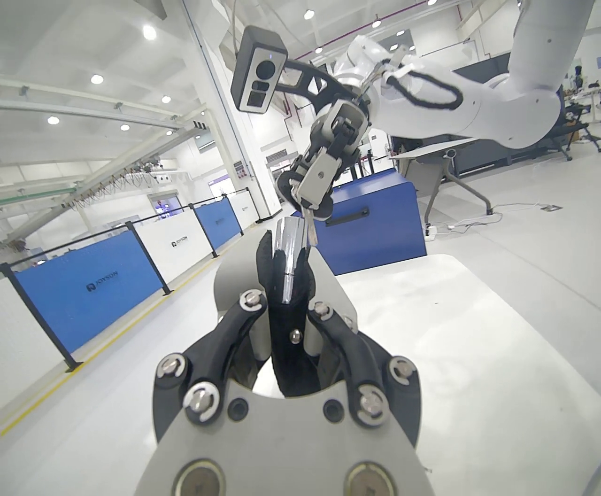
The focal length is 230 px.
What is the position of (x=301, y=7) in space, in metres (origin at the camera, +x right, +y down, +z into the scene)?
(0.279, -4.844, 4.123)

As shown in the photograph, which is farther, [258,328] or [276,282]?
[276,282]

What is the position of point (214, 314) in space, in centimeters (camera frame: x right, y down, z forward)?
(-71.8, 61.1, 219.0)

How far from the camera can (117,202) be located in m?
5.610

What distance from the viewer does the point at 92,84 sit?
3632 mm

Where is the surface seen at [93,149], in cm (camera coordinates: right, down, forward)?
(-462.7, -243.6, 506.1)

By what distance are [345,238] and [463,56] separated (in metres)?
7.682

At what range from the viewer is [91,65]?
130.47 inches

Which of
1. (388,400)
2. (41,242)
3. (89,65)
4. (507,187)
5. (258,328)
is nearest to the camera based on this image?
(388,400)

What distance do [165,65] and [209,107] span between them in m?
1.101

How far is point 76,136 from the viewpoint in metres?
4.418

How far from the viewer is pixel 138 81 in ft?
13.613

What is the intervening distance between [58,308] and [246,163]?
4768mm

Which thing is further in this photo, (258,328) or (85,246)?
(85,246)

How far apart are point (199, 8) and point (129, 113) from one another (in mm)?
2568

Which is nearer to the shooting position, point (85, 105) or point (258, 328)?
point (258, 328)

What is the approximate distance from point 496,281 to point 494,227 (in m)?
0.837

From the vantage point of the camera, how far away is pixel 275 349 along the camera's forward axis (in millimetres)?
110

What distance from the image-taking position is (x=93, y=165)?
546.9 cm

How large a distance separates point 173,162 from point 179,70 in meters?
2.772

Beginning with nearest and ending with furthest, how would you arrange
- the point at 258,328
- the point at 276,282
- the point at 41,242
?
the point at 258,328
the point at 276,282
the point at 41,242

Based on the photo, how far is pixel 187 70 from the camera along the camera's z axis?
4.473 meters

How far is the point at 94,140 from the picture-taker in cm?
481.8
